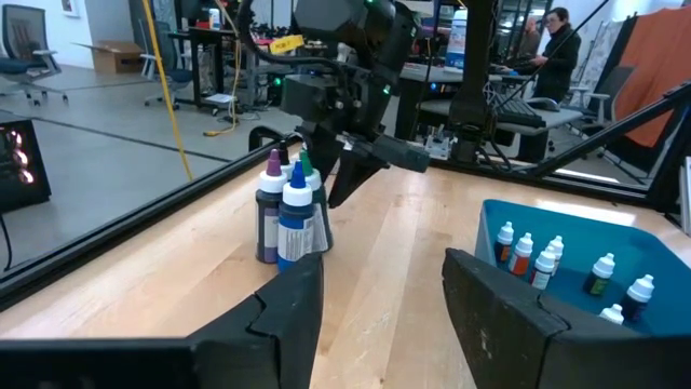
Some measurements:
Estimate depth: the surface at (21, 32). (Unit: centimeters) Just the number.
341.9
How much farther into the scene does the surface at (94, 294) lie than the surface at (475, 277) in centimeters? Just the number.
21.7
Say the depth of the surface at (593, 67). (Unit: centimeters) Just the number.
460.5
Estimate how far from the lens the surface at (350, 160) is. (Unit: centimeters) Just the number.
34.9
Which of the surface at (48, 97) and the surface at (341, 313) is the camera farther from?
surface at (48, 97)
